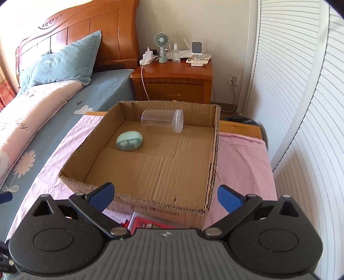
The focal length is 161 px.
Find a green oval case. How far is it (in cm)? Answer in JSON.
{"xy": [129, 140], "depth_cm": 33.9}
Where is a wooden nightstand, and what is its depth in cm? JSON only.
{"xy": [172, 79], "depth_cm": 84.7}
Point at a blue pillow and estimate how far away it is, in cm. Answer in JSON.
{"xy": [65, 63], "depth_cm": 81.4}
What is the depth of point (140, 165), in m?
0.312
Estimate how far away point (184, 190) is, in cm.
26.7
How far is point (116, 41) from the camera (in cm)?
89.4
